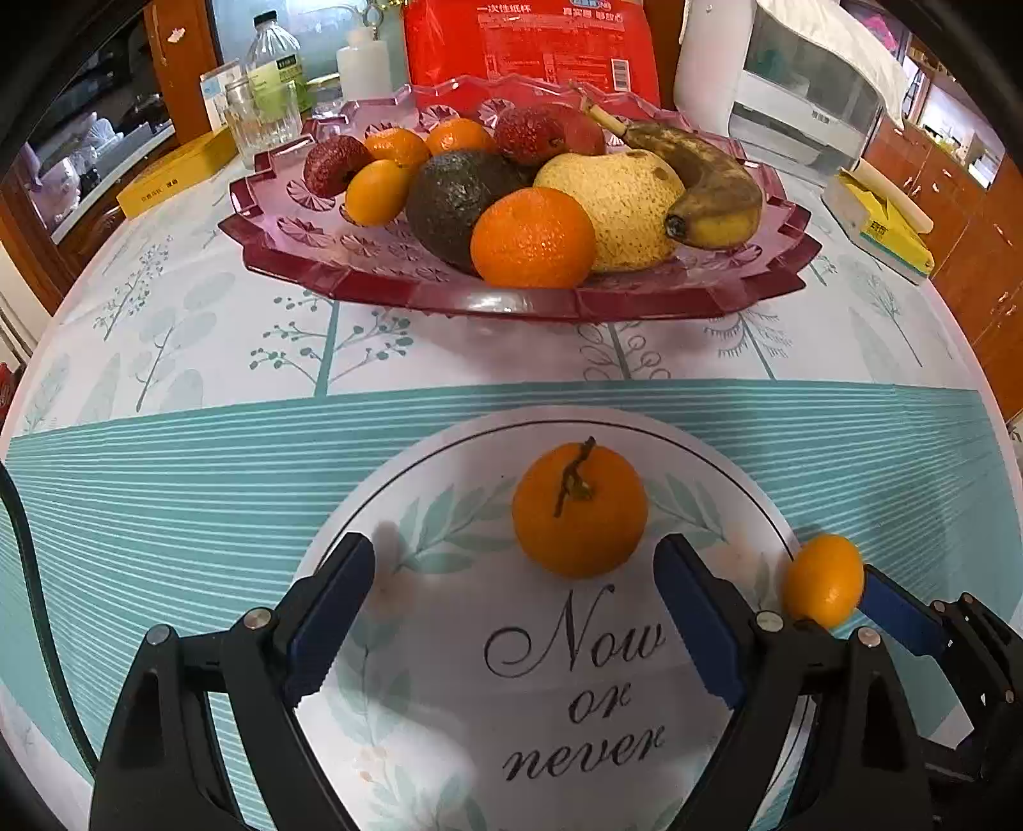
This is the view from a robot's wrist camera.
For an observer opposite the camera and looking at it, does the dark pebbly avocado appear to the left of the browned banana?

No

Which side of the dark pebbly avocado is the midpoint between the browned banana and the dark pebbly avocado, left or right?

Right

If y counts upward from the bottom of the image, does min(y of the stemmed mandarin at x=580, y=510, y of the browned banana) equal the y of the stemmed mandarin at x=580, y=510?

Yes

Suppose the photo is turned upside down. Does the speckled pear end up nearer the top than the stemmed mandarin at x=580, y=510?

No

